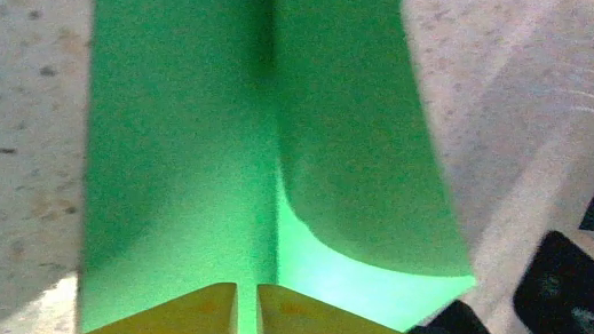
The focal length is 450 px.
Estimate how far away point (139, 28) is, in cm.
8.4
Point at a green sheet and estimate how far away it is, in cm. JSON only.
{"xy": [261, 153], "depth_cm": 11.7}
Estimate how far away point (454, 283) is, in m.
0.090
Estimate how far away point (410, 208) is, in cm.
8.2
